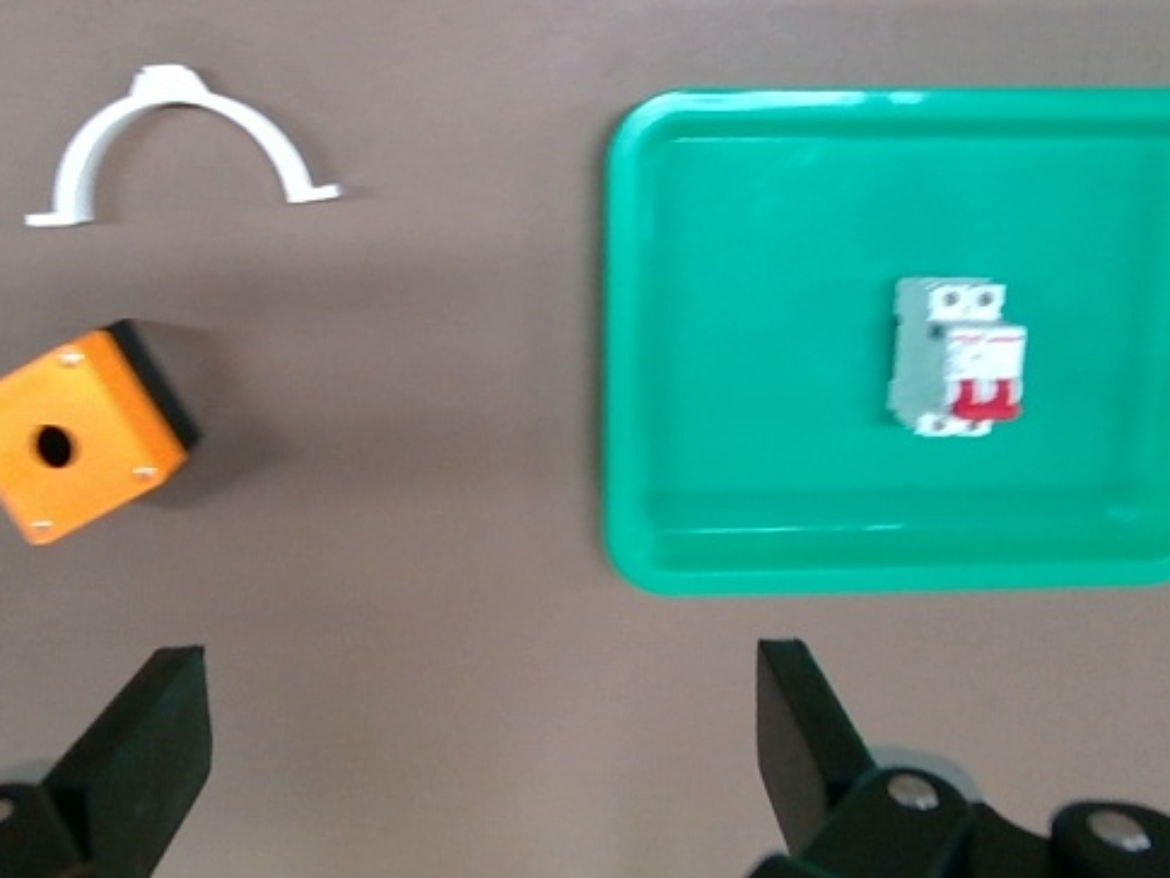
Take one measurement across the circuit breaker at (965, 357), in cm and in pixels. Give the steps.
True size ≈ 6.4 cm
Edge pixels: (896, 353), (1021, 361)
Apparent size = √((1021 - 896)² + (361 - 353)²) = 125 px
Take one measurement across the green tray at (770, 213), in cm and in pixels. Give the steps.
True size ≈ 26.4 cm
Edge pixels: (938, 90), (938, 587)
Apparent size = 587 - 90 = 497 px
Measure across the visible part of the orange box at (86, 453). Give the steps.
True size ≈ 7.7 cm
Edge pixels: (37, 361), (115, 507)
Apparent size = √((115 - 37)² + (507 - 361)²) = 166 px
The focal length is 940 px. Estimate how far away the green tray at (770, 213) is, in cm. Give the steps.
Depth = focal length · true size / apparent size = 940 · 26.4 / 497 = 49.9 cm
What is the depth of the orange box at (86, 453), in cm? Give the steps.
Depth = focal length · true size / apparent size = 940 · 7.7 / 166 = 43.6 cm
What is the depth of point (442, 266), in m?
0.487
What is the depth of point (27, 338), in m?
0.488
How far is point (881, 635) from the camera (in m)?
0.536
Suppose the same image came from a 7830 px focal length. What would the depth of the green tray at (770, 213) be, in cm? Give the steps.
Depth = focal length · true size / apparent size = 7830 · 26.4 / 497 = 415.9 cm
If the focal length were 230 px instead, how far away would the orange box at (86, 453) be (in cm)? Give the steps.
Depth = focal length · true size / apparent size = 230 · 7.7 / 166 = 10.7 cm
